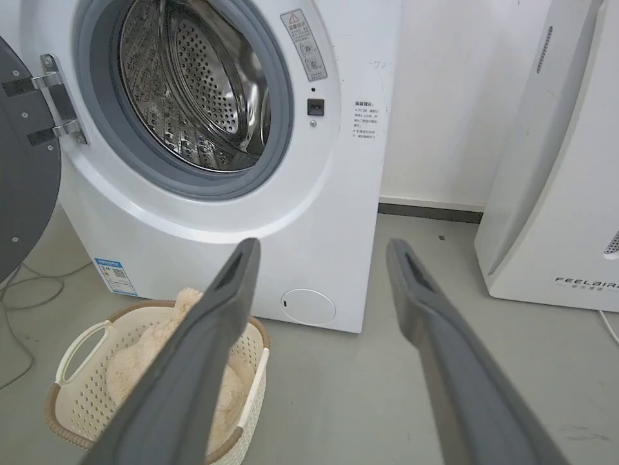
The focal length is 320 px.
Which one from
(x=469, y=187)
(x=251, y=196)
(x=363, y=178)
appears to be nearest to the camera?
(x=363, y=178)

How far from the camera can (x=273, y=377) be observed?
24.49 inches

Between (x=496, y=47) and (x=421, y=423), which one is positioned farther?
(x=496, y=47)

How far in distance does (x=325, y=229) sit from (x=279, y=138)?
0.159 m

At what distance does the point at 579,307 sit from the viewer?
0.704 meters

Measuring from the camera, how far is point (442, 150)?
89.5 centimetres

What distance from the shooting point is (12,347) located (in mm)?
692

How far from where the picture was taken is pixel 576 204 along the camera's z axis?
553 millimetres

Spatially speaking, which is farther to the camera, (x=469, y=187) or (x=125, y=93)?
(x=469, y=187)

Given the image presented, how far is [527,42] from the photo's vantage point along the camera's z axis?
2.297ft

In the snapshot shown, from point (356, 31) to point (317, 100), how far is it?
0.309 ft

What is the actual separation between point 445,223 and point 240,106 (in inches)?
28.12

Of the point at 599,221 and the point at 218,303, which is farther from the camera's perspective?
the point at 599,221

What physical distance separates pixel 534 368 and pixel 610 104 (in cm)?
49.2

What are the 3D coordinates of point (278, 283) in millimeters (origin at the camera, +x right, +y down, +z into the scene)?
(-61, 97, 620)

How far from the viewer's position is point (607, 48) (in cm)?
41.0

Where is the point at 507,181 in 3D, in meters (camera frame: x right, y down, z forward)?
(0.441, -0.114, 0.693)

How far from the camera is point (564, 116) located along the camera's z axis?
508 millimetres

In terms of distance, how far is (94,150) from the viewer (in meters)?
0.547

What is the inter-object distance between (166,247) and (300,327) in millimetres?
329

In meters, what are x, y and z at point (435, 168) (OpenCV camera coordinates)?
(0.374, -0.193, 0.933)

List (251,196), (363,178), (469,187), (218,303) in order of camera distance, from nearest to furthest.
(218,303) → (363,178) → (251,196) → (469,187)

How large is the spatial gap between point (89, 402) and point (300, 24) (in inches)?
24.51
